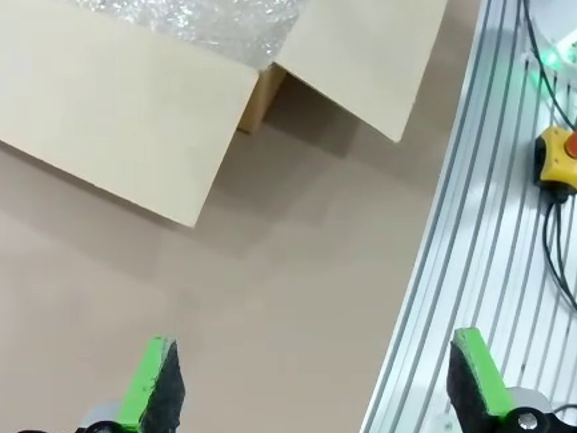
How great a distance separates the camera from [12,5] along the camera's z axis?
1.161ft

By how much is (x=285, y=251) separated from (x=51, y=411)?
245 millimetres

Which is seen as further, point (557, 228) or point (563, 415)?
point (557, 228)

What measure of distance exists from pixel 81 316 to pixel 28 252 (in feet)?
0.251

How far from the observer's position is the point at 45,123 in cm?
35.6

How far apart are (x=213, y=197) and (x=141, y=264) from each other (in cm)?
8.6

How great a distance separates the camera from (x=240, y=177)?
0.430 meters

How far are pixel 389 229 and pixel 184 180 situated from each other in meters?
0.191

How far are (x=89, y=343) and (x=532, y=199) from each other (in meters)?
0.599

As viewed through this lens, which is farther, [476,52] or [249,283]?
[476,52]

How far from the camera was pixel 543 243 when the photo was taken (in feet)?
2.034

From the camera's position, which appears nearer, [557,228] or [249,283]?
[249,283]

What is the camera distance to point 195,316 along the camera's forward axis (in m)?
0.387

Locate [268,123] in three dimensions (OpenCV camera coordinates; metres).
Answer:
(-0.019, -0.088, 0.451)

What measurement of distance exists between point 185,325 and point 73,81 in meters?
0.218

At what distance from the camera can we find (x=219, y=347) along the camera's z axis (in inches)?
15.03

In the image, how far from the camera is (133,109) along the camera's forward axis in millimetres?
355

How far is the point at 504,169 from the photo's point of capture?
2.130 feet

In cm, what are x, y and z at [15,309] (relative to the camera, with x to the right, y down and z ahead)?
(-23.5, 8.0, 36.6)

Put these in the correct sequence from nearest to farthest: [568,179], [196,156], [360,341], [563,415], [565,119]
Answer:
[196,156] < [360,341] < [563,415] < [568,179] < [565,119]

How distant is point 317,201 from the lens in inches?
17.04

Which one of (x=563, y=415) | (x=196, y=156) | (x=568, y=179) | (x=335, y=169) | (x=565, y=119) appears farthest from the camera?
(x=565, y=119)

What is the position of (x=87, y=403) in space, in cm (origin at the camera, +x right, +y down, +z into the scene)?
(-16.5, 15.2, 35.2)
